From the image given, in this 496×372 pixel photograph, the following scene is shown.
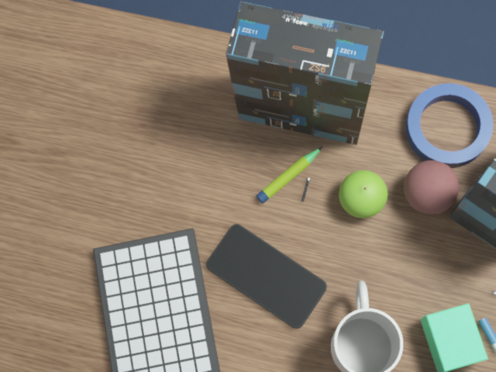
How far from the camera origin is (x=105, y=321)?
40.77 inches

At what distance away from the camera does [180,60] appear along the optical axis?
1.129 meters

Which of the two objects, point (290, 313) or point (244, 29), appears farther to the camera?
point (290, 313)

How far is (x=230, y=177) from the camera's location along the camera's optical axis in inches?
42.73

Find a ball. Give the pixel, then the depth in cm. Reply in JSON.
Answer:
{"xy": [431, 187], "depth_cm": 100.0}

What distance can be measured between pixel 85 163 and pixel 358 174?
0.357m

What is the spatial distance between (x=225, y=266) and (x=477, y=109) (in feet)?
1.234

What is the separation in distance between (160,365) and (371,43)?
1.504 ft

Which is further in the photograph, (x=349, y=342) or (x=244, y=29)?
(x=349, y=342)

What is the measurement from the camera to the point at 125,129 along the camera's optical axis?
1.110 metres

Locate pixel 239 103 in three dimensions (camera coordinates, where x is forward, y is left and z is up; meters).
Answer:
(1.041, 0.011, 0.103)

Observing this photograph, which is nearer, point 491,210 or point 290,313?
point 491,210

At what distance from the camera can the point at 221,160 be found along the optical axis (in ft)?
3.582

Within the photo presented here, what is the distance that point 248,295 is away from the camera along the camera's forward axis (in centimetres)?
103.9

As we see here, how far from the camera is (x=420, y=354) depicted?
3.339ft

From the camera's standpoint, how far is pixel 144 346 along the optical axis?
102.5 cm

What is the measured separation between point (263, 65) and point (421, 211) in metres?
0.284

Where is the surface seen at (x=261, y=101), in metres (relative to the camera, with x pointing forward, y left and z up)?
(1.014, -0.016, 0.102)
